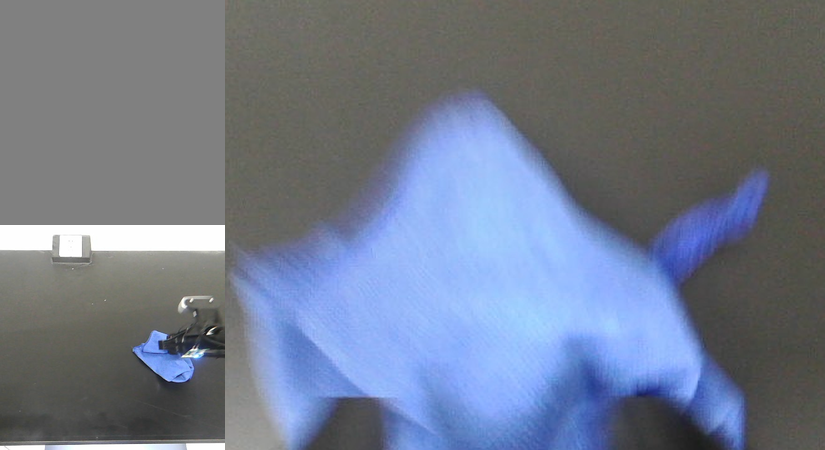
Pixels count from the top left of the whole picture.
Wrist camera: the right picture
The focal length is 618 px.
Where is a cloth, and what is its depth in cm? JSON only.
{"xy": [498, 374], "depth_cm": 18.8}
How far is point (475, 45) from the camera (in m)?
0.244
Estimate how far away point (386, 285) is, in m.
0.203
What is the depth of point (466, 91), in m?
0.238
